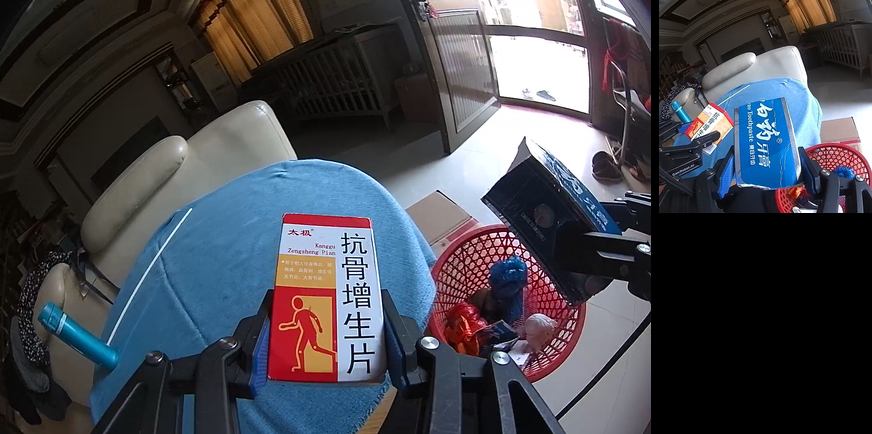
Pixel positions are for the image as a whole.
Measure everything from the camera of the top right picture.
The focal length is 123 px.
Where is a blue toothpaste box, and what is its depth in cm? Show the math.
Pixel: (766, 144)
Endpoints: (734, 150), (795, 140)
Span in pixels = sqrt((795 - 734)^2 + (150 - 140)^2) = 62 px
True span ≈ 5.4 cm
Distance from the camera = focal length * true span / span in pixels = 123 * 5.4 / 62 = 10.7 cm
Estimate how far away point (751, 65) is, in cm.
94.3
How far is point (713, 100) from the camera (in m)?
1.051
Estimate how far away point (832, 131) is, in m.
0.488
